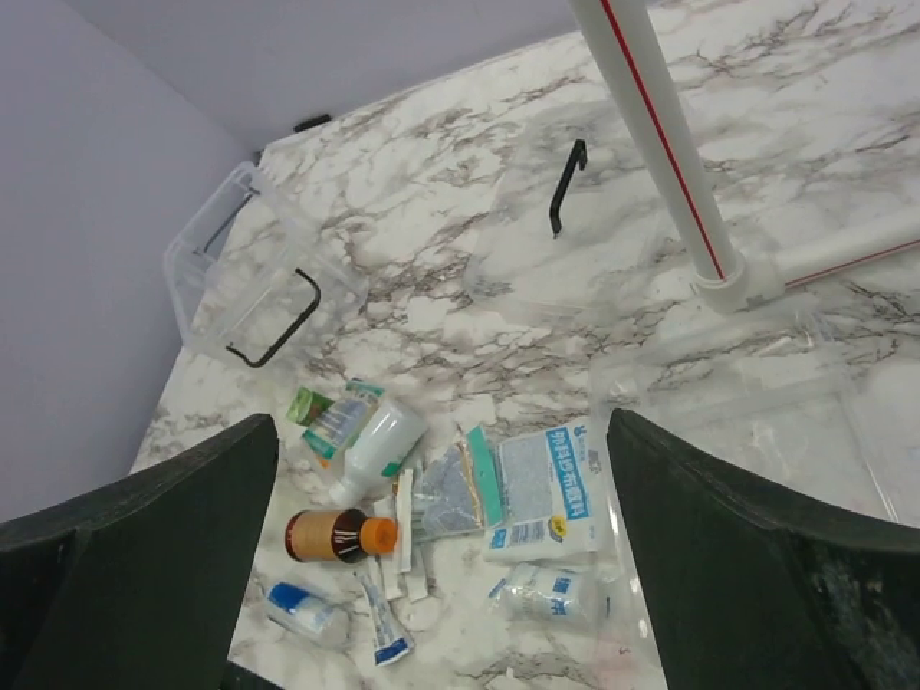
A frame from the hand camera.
Input: Is pulling the loose black handle to the left in the photo a way to move it away from the tube?
Output: no
Input: With only rightward moves allowed in the camera's view, which of the brown bottle at (328, 535) or the loose black handle should be moved to close the gap between them?
Output: the brown bottle
